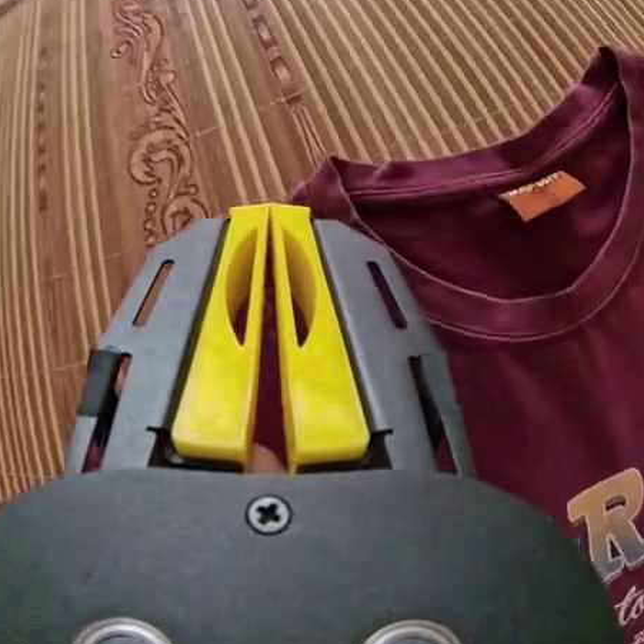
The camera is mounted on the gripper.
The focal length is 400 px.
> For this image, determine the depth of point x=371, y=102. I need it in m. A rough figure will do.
Its depth is about 0.23 m.
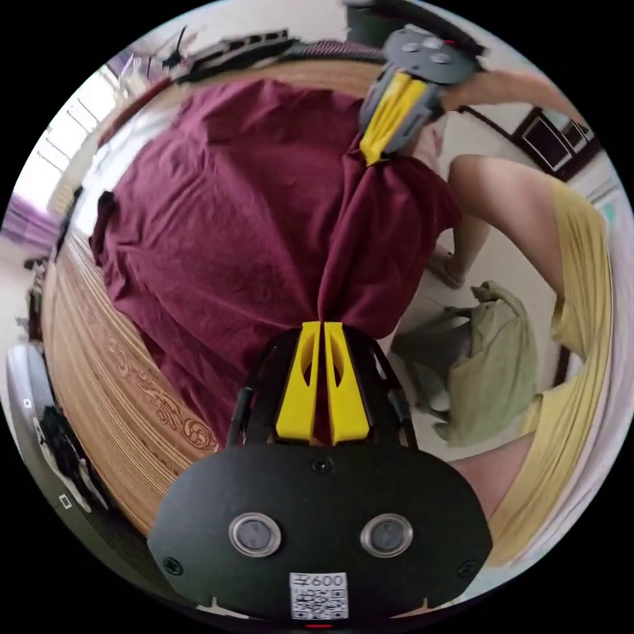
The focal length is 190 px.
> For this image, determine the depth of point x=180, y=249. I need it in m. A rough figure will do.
Its depth is about 0.21 m.
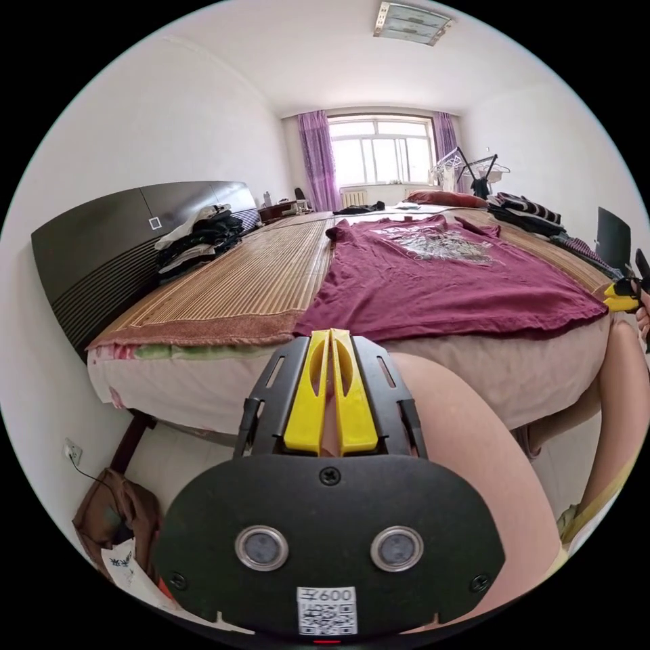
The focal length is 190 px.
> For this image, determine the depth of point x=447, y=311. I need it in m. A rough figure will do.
Its depth is about 0.25 m.
